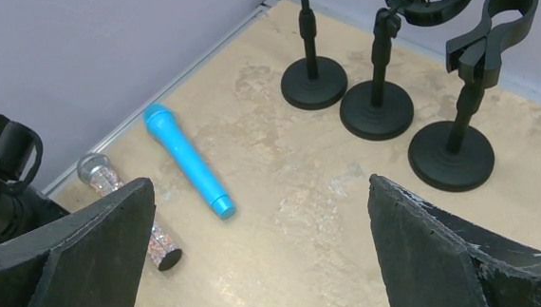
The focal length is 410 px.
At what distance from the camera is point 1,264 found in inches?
2.77

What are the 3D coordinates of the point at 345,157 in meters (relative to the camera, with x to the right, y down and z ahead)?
(0.108, 0.005, 0.602)

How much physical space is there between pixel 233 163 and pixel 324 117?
0.16 meters

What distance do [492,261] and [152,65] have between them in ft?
2.44

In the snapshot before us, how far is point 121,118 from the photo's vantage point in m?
0.76

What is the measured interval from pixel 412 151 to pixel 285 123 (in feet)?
0.64

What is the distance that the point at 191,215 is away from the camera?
1.937 ft

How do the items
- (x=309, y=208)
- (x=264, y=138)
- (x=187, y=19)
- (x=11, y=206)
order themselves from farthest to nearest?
(x=187, y=19) → (x=264, y=138) → (x=309, y=208) → (x=11, y=206)

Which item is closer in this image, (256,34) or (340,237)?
(340,237)

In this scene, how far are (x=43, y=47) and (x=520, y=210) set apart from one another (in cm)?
68.7

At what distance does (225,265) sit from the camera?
0.54 meters

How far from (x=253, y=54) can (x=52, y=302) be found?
704 millimetres

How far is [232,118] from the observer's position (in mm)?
676

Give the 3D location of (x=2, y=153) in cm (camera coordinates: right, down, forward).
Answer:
(-27.2, 0.0, 40.8)

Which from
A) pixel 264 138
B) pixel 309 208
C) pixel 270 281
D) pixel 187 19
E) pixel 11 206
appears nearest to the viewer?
pixel 11 206

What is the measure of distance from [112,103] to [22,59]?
0.18 m

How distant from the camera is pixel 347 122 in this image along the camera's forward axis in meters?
0.62

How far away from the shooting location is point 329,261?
1.721ft

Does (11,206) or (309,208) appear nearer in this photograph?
(11,206)

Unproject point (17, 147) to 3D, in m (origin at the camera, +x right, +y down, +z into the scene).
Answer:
(-0.264, -0.006, 0.422)

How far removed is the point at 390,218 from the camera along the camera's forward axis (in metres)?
0.13

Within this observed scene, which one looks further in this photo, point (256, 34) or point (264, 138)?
point (256, 34)

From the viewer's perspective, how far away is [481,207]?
0.53 m
